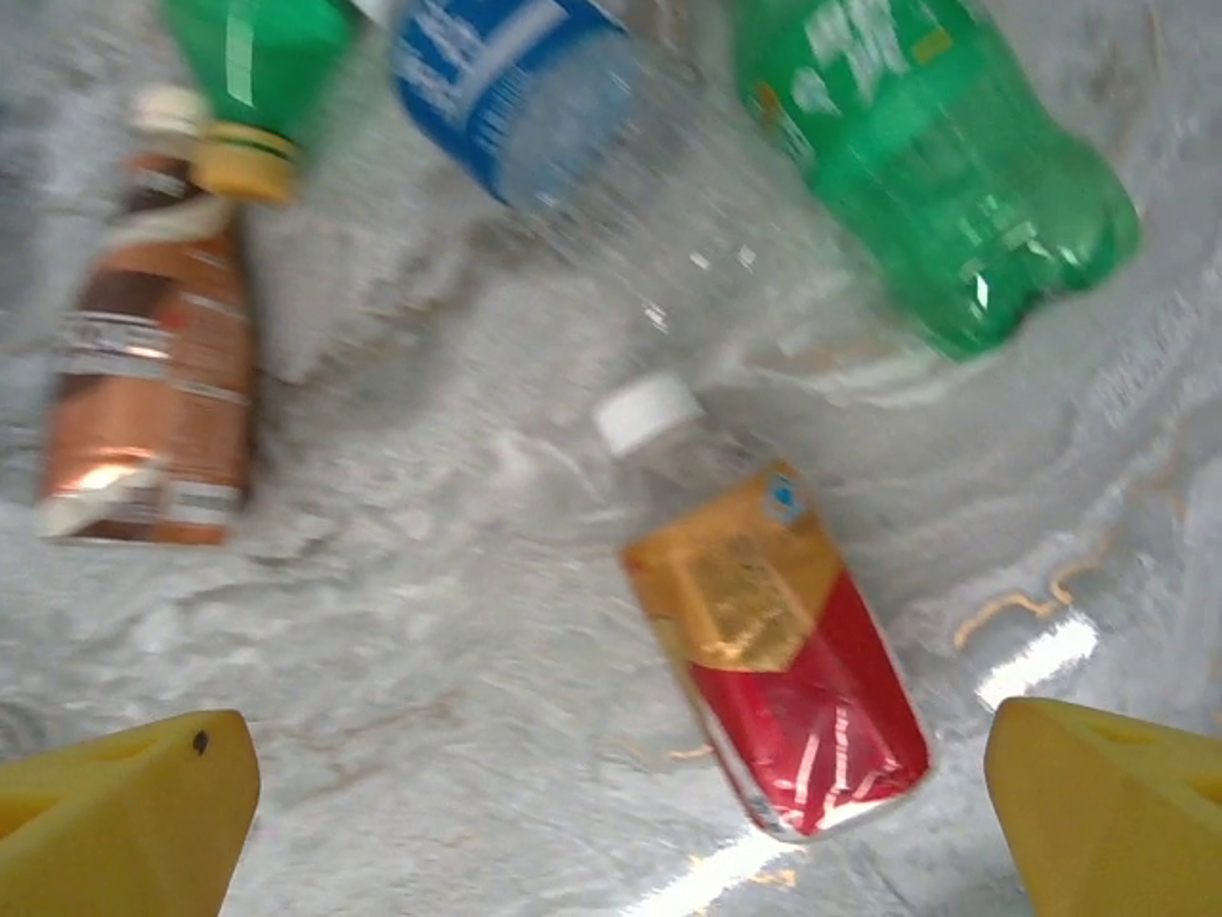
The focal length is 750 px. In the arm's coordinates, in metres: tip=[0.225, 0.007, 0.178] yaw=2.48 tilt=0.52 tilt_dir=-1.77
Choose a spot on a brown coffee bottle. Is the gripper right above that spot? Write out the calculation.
Brown coffee bottle: pixel (163, 363)
Where the gripper would land: (720, 600)
Gap right in the image ≈ -0.180 m
Gap up in the image ≈ 0.073 m
Image right, in the arm's axes = (cos(yaw), sin(yaw)) = (cos(2.48), sin(2.48)) = (-0.789, 0.614)
Image up, in the arm's axes = (-sin(yaw), cos(yaw)) = (-0.614, -0.789)
Move = gap right · image right + gap up · image up = -0.180 · (-0.789, 0.614) + 0.073 · (-0.614, -0.789) = (0.097, -0.168) m
Goal = tip + move = (0.225, 0.007) + (0.097, -0.168) = (0.322, -0.161) m
Length of the move = √(0.097² + (-0.168)²) = 0.194 m
Lined up (within 0.02 m)? 0.194 ≥ 0.02, so no
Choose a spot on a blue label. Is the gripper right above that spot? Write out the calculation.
Blue label: pixel (516, 67)
Where the gripper would land: (720, 600)
Gap right in the image ≈ -0.050 m
Gap up in the image ≈ 0.145 m
Image right, in the arm's axes = (cos(yaw), sin(yaw)) = (cos(2.48), sin(2.48)) = (-0.789, 0.614)
Image up, in the arm's axes = (-sin(yaw), cos(yaw)) = (-0.614, -0.789)
Move = gap right · image right + gap up · image up = -0.050 · (-0.789, 0.614) + 0.145 · (-0.614, -0.789) = (-0.050, -0.145) m
Goal = tip + move = (0.225, 0.007) + (-0.050, -0.145) = (0.175, -0.138) m
Length of the move = √((-0.050)² + (-0.145)²) = 0.153 m
Lined up (within 0.02 m)? 0.153 ≥ 0.02, so no
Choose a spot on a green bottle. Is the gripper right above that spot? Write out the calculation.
Green bottle: pixel (934, 153)
Where the gripper would land: (720, 600)
Gap right in the image ≈ 0.056 m
Gap up in the image ≈ 0.113 m
Image right, in the arm's axes = (cos(yaw), sin(yaw)) = (cos(2.48), sin(2.48)) = (-0.789, 0.614)
Image up, in the arm's axes = (-sin(yaw), cos(yaw)) = (-0.614, -0.789)
Move = gap right · image right + gap up · image up = 0.056 · (-0.789, 0.614) + 0.113 · (-0.614, -0.789) = (-0.114, -0.055) m
Goal = tip + move = (0.225, 0.007) + (-0.114, -0.055) = (0.111, -0.048) m
Length of the move = √((-0.114)² + (-0.055)²) = 0.127 m
Lined up (within 0.02 m)? 0.127 ≥ 0.02, so no
